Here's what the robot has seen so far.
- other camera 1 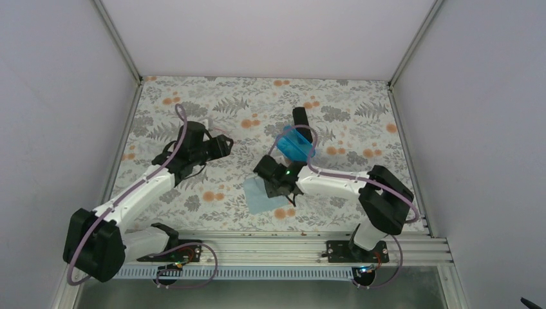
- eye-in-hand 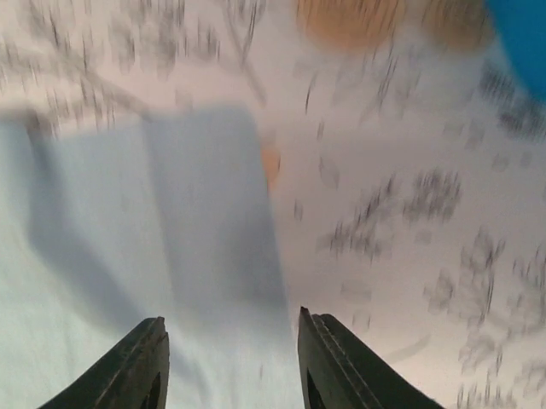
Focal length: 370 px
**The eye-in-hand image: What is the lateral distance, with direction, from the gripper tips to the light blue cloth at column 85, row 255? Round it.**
6 centimetres left

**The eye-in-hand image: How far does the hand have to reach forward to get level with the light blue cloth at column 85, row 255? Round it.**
4 centimetres

